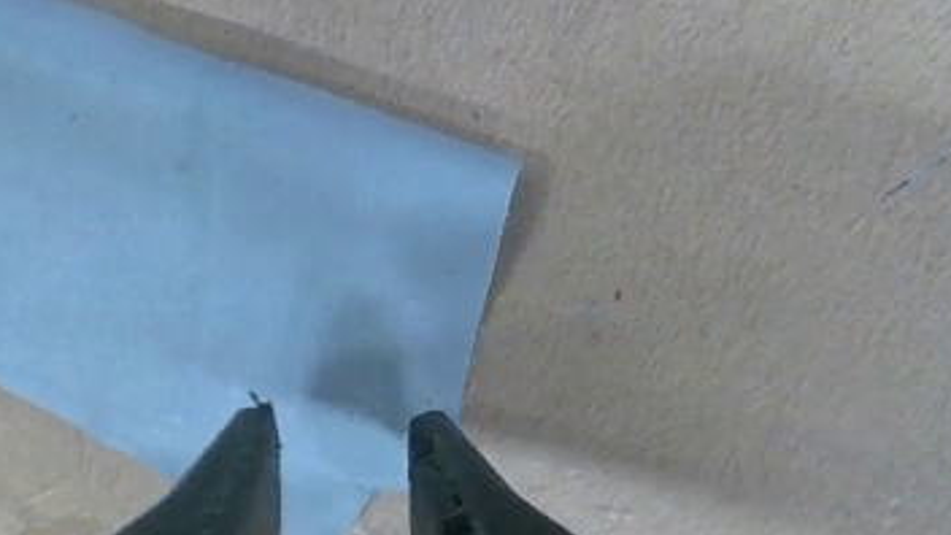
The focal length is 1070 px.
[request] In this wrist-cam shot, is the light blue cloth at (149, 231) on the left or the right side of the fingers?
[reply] left
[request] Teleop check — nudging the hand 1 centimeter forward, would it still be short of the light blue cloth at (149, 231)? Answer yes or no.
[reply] yes
